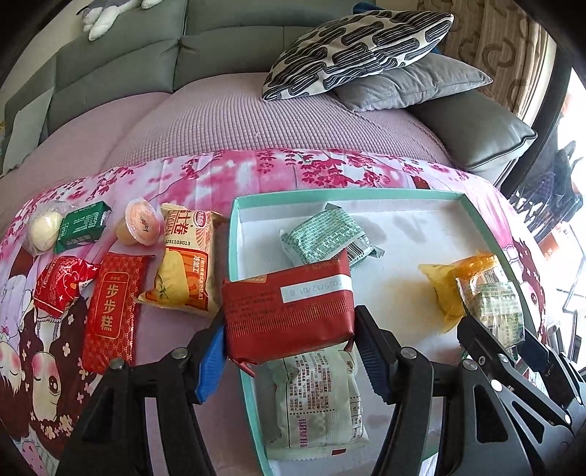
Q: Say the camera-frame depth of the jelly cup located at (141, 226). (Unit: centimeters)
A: Close to 17.6cm.
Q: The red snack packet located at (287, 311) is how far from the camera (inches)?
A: It's 3.9in away.
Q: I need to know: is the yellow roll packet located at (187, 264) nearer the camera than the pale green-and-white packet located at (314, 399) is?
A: No
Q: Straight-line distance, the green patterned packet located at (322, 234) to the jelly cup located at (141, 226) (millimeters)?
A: Roughly 165mm.
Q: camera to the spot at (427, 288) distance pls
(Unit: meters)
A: Its depth is about 0.182m.
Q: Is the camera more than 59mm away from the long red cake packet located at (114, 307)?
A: Yes
